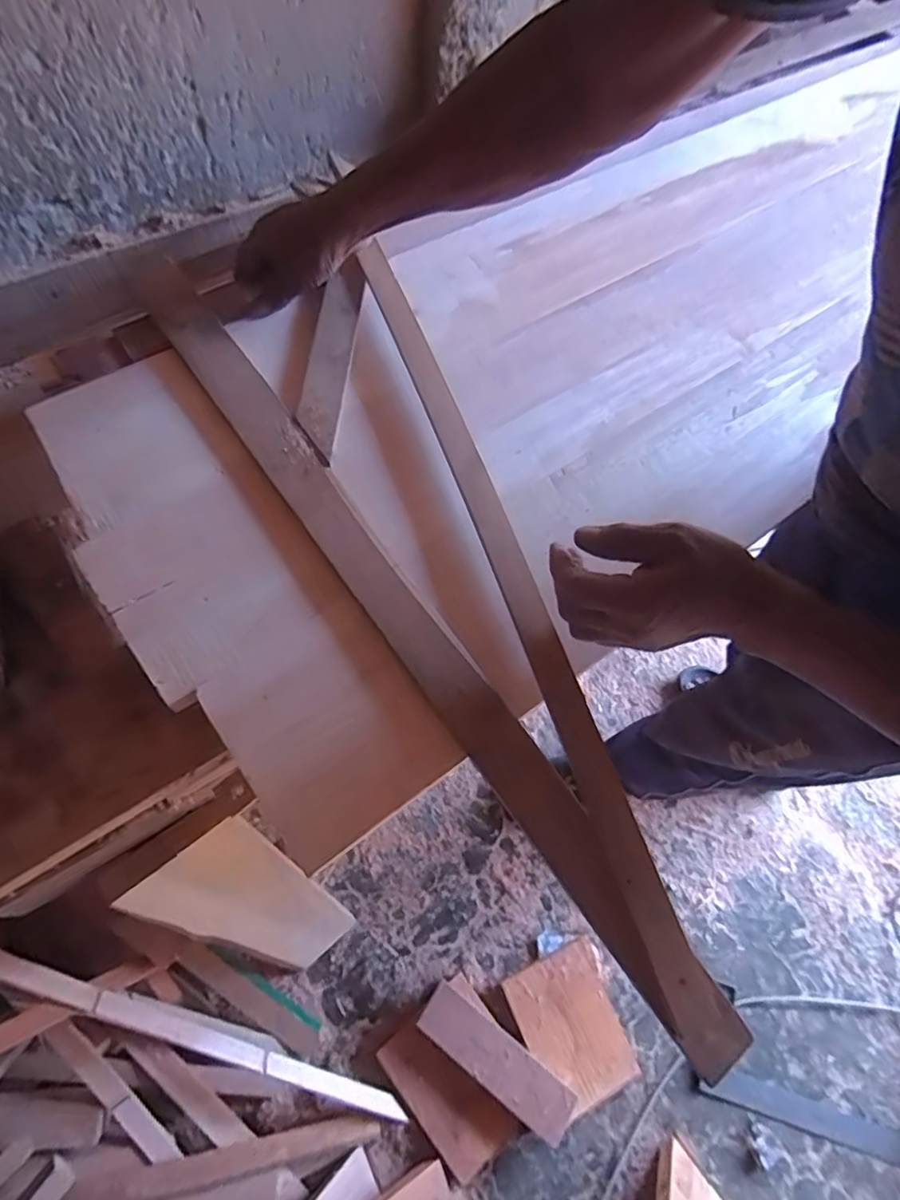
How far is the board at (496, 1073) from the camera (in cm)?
90.5
